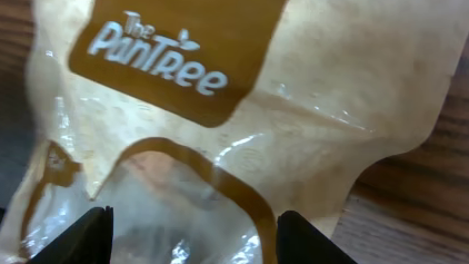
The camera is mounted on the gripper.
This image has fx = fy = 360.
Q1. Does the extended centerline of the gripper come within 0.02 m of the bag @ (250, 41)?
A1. no

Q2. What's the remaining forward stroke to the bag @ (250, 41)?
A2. The bag @ (250, 41): 0.034 m.

